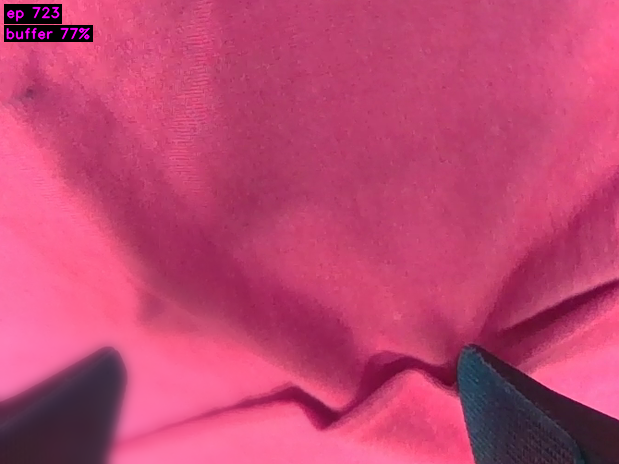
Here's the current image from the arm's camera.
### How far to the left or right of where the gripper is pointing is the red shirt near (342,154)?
Right 12 millimetres.

